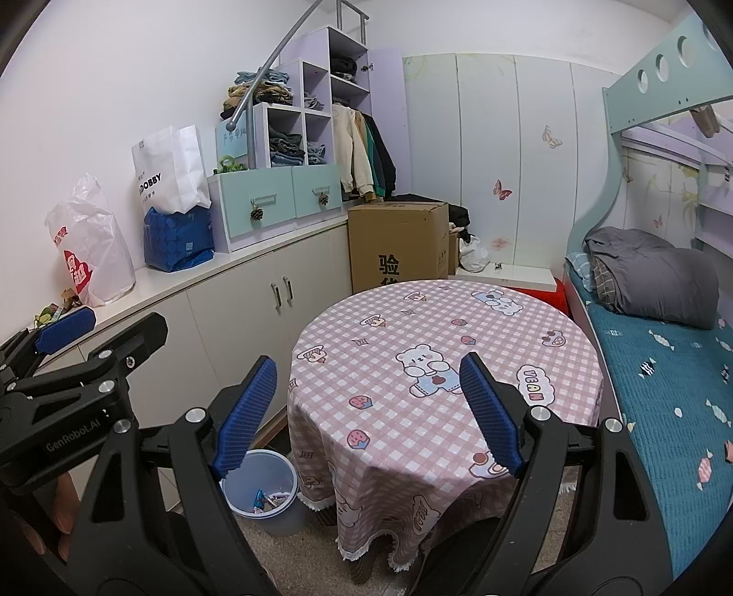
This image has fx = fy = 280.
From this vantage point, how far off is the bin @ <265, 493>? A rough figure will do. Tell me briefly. The bin @ <265, 493> sits 30 in from the camera.
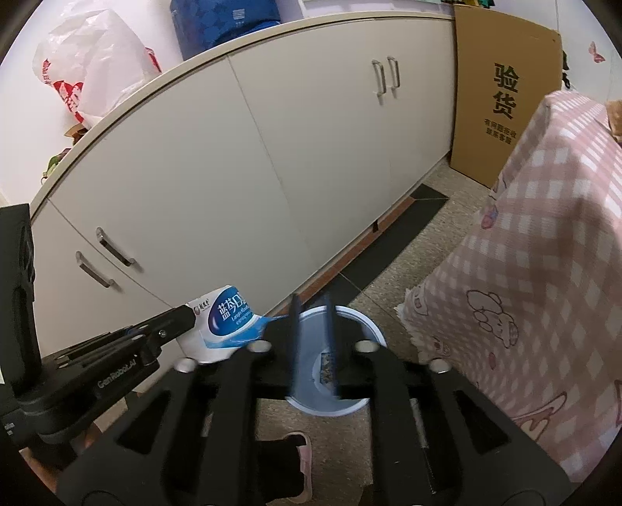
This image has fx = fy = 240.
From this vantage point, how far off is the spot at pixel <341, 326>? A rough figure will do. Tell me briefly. The spot at pixel <341, 326> sits 4 in from the camera.
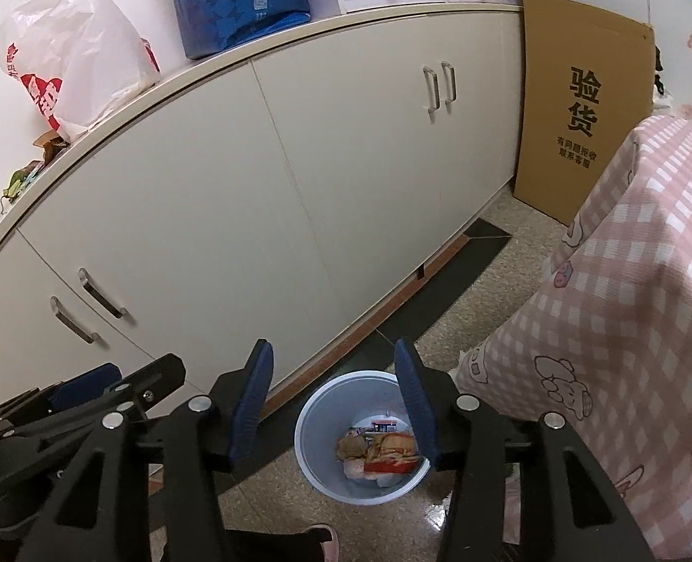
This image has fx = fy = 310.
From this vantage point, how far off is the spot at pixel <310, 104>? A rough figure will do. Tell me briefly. The spot at pixel <310, 104> sits 16 in from the camera.
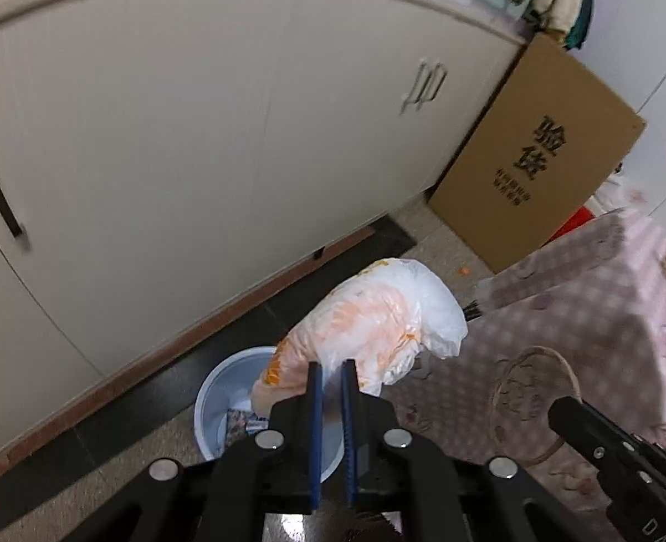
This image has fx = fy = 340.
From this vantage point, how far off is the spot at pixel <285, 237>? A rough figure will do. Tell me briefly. The spot at pixel <285, 237> sits 30 in from the camera.
